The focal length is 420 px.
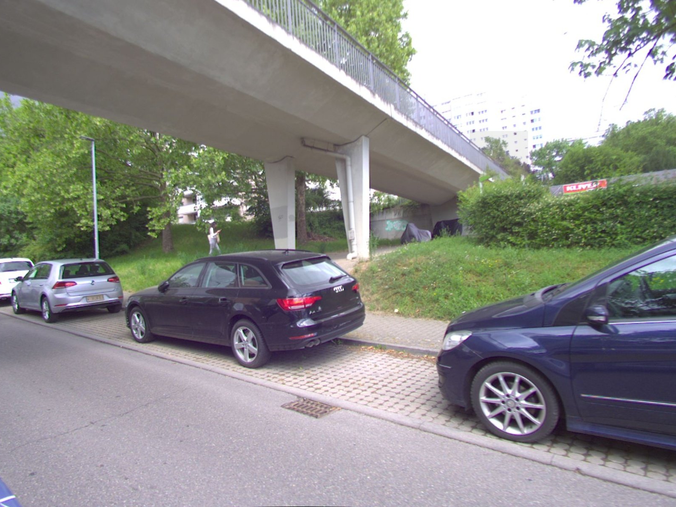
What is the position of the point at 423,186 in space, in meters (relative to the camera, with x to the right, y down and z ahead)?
(4.98, -3.80, 25.16)

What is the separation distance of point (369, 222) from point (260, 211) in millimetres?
18479

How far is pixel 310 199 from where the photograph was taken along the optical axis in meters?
30.9

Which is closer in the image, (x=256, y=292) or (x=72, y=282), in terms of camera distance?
(x=256, y=292)

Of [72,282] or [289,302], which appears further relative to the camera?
[72,282]

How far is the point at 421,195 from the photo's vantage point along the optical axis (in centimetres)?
2677

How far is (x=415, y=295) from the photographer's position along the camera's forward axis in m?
8.58

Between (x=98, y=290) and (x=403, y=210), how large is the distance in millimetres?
27063

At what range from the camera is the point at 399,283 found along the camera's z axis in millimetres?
9125

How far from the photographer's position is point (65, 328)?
8.81 metres

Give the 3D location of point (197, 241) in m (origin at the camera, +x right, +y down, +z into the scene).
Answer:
(-10.13, -0.85, 29.73)

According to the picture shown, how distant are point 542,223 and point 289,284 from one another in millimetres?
6335

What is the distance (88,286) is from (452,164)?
16.2 metres

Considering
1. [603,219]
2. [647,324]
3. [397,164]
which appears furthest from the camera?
[397,164]

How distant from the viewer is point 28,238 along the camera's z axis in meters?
28.6

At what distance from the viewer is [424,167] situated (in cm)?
1877

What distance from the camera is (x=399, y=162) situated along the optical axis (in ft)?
55.3

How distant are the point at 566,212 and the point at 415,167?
32.7 ft

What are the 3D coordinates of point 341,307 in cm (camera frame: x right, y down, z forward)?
(4, 68, 548)

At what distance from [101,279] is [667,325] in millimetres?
10612

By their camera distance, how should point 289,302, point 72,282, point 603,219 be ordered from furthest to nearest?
point 72,282, point 603,219, point 289,302

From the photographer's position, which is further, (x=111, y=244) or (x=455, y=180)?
(x=111, y=244)

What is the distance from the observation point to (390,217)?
3500 cm
